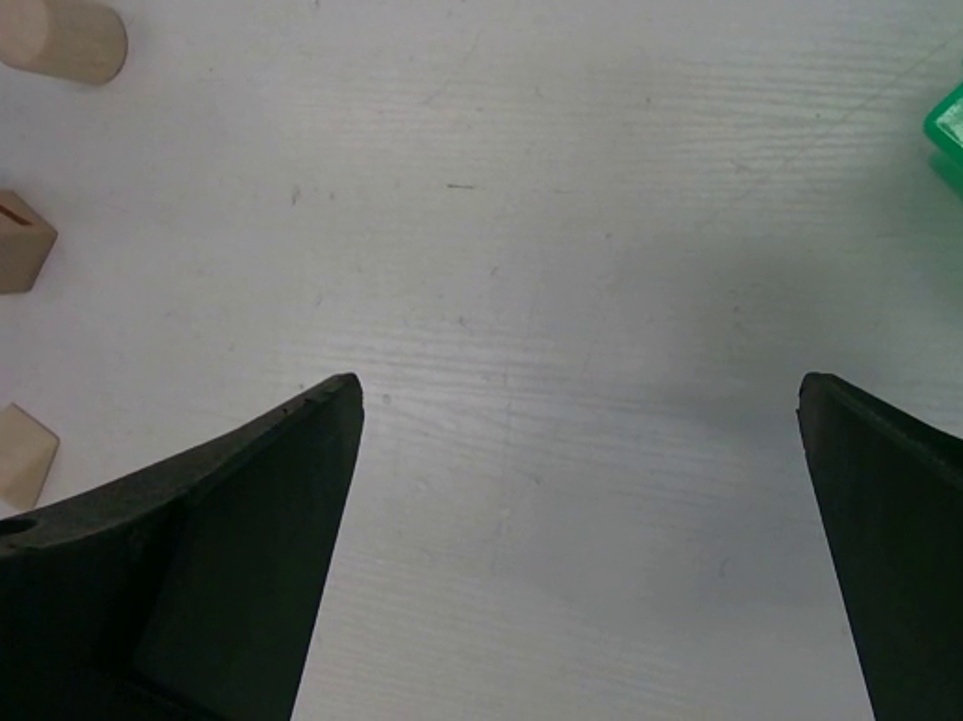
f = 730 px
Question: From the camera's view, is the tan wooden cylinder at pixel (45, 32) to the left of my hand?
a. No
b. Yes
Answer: b

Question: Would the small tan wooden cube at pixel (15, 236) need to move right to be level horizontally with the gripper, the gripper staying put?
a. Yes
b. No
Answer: a

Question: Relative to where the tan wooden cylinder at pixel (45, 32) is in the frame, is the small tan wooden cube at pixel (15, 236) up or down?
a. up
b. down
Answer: b

